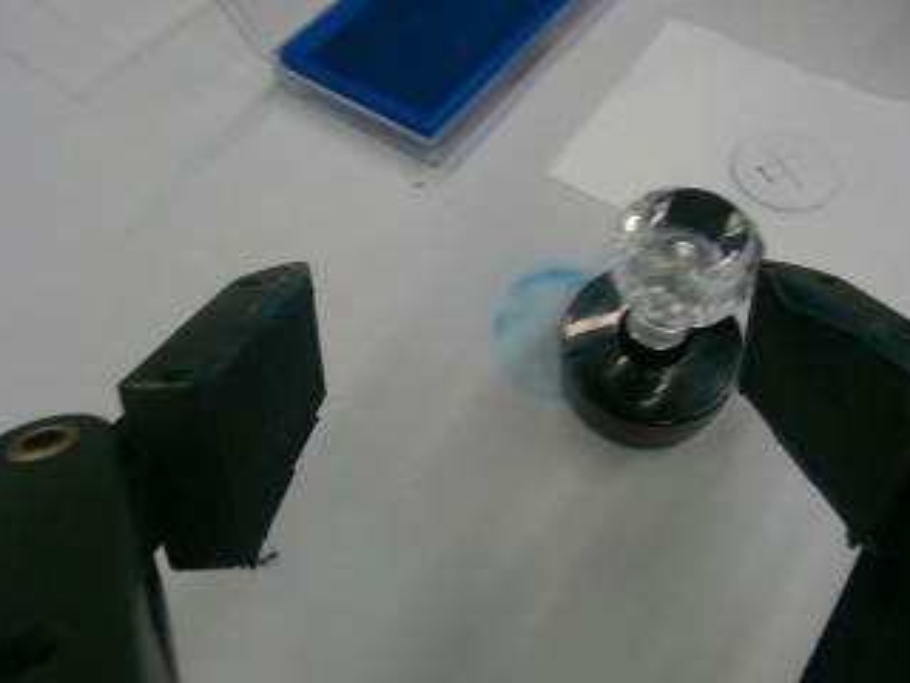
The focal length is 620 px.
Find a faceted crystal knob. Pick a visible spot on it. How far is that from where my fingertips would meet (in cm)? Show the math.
Where the fingertips would meet: pixel (528, 315), depth: about 10.8 cm
Faceted crystal knob: pixel (686, 246), depth: about 13.5 cm
Forward = object depth - fingertip depth = 13.5 - 10.8 = 2.7 cm
Right of the fingertips: about 3.6 cm
Down from the fingertips: about -1.6 cm
Straight-line distance = sqrt(forward^2 + right^2 + down^2) = sqrt(2.7^2 + 3.6^2 + (-1.6)^2) = 4.8 cm
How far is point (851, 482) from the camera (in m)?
0.09
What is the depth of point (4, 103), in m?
0.27
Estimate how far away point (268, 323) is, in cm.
8.9
